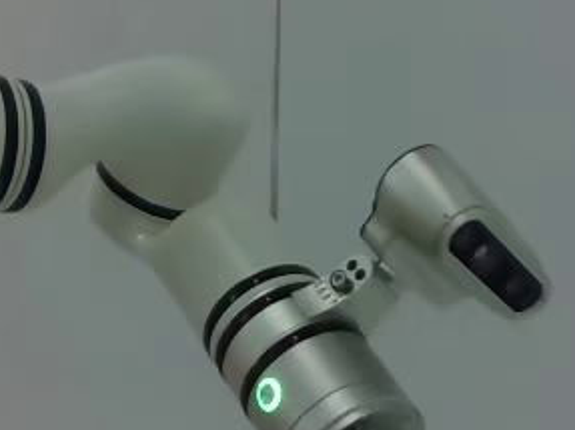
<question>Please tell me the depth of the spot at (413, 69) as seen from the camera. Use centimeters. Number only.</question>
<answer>80</answer>
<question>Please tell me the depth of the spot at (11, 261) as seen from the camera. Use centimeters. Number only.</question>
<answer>80</answer>
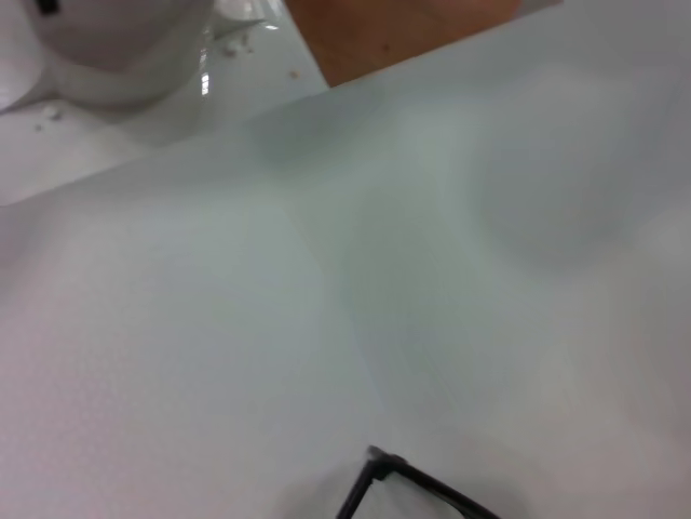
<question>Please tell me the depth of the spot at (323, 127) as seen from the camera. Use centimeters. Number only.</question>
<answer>27</answer>
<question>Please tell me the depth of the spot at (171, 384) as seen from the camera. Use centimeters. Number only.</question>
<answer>24</answer>
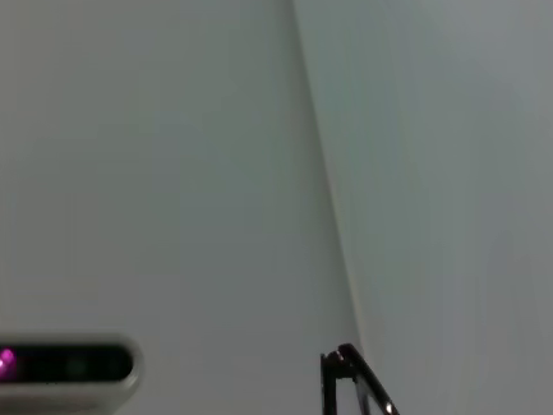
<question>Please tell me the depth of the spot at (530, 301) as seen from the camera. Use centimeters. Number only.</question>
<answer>62</answer>
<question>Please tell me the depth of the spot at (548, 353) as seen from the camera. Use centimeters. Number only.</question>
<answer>60</answer>
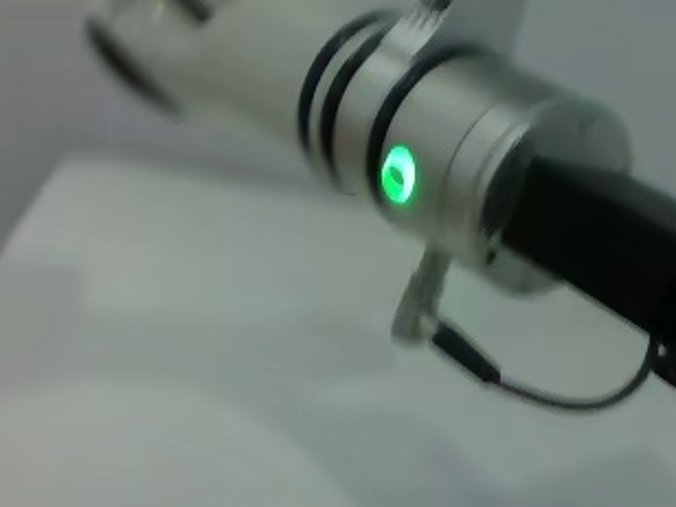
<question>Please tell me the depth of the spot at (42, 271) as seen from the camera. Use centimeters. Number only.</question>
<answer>59</answer>
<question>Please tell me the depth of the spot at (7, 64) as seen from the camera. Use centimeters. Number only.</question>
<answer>79</answer>
